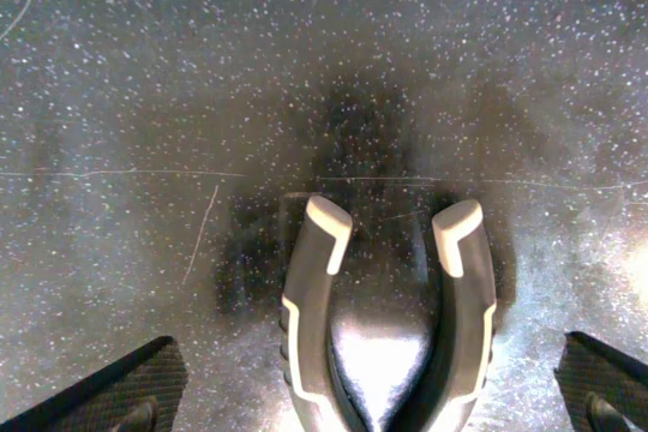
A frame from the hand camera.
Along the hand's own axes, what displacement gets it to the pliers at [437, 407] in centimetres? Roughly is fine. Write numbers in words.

right two centimetres / down two centimetres / forward zero centimetres

